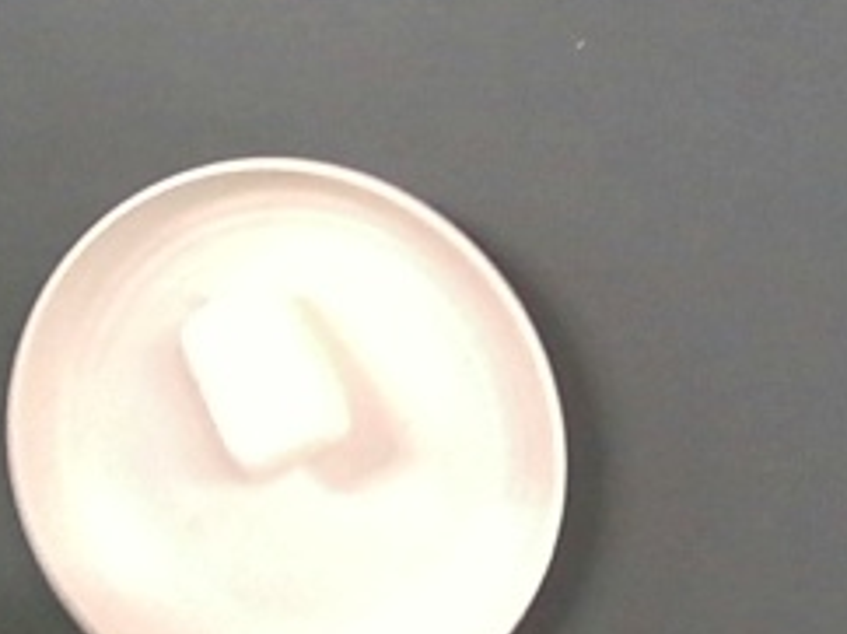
To remove the bun from the shot by discarding one half, left or right, which half goes?
=> left
If a robot planned a grasp for the plate @ 369,618 assuming it was the size of the bun, would it underestimate or overestimate the object's width?
=> underestimate
Held up at the same distance, which would hide a smaller area of the wall behind it, the plate @ 369,618 or the bun?
=> the bun
